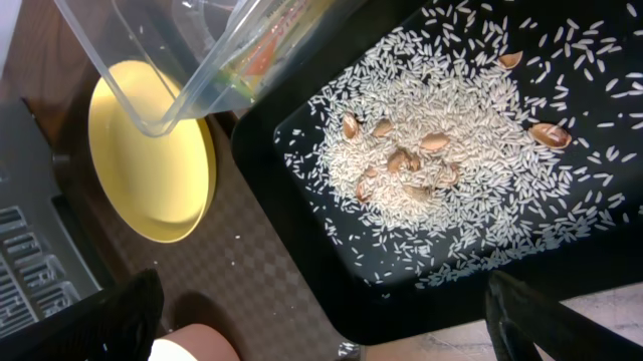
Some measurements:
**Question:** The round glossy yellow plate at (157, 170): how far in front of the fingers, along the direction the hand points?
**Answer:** 250 millimeters

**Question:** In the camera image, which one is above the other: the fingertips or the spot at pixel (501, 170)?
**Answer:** the spot at pixel (501, 170)

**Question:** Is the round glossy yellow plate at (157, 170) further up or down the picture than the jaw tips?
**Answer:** up

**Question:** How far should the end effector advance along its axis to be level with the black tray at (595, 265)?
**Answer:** 69 millimeters

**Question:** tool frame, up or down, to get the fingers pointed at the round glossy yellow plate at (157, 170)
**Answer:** down

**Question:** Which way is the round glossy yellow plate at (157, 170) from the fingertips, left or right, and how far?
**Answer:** left: 176 millimeters

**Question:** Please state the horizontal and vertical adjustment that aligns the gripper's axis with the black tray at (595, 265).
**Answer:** right: 150 millimeters and down: 44 millimeters

